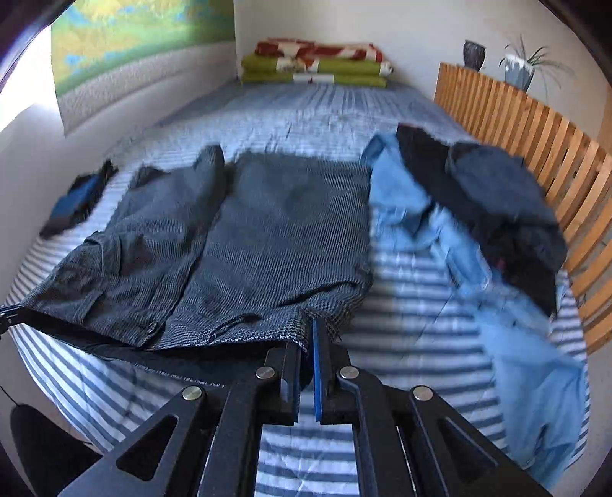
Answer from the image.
- Does the spot at pixel <395, 78> lie beyond 90 inches of the camera? (yes/no)
- no
- Range to the spot at pixel <131, 121>?
- 27.0 inches
- What's the distance to the spot at pixel <142, 240> from the camera position?
- 11.2 inches
